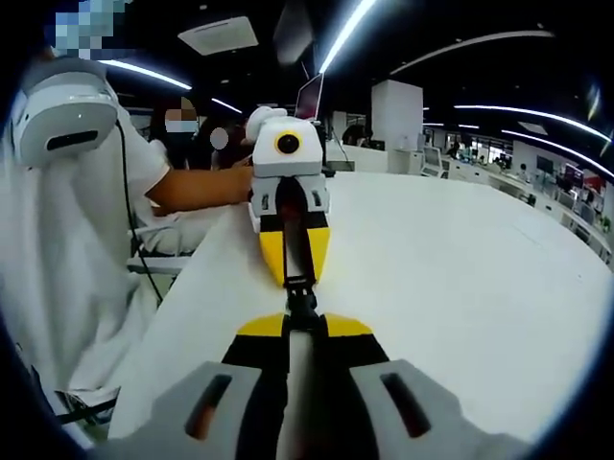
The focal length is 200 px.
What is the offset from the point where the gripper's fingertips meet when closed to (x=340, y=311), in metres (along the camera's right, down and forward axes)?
(0.013, 0.004, 0.009)

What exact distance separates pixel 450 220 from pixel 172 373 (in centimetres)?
40.4

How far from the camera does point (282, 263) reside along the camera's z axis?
6.50 inches

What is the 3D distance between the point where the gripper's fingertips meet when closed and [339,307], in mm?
19

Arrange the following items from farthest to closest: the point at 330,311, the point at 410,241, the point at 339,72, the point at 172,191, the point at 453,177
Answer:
the point at 339,72 > the point at 453,177 > the point at 172,191 > the point at 410,241 > the point at 330,311

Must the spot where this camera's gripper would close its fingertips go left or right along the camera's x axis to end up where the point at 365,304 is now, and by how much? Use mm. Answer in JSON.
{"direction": "right", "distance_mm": 33}

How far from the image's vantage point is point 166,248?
2.325ft

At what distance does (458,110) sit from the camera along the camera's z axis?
11.526 feet

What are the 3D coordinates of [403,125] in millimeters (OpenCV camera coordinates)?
(2227, -2408, 3843)

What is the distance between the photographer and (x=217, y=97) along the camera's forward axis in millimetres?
4448

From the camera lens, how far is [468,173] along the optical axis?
2.013m

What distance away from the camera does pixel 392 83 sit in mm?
3516

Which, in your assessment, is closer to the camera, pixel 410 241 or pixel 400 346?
pixel 400 346

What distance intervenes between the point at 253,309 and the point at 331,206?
0.783 feet

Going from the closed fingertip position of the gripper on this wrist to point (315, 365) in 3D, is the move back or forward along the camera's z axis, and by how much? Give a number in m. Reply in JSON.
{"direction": "back", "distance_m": 0.030}

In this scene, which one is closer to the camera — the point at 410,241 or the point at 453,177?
the point at 410,241

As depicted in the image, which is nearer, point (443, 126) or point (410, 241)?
point (410, 241)

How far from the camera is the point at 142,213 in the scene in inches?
28.14

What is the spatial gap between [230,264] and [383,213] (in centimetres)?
24.2

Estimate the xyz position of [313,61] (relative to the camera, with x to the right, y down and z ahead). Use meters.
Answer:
(0.144, -3.683, 3.322)

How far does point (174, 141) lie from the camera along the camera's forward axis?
739 mm

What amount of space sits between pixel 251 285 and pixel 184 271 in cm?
7.7

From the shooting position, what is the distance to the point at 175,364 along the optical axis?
0.086m

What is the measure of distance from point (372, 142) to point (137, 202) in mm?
4778

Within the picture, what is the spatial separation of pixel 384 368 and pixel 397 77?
17.601 ft

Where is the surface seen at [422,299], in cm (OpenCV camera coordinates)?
(9.5, 5.7, 13.9)

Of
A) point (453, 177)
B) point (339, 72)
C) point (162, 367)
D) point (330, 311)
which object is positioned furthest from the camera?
point (339, 72)
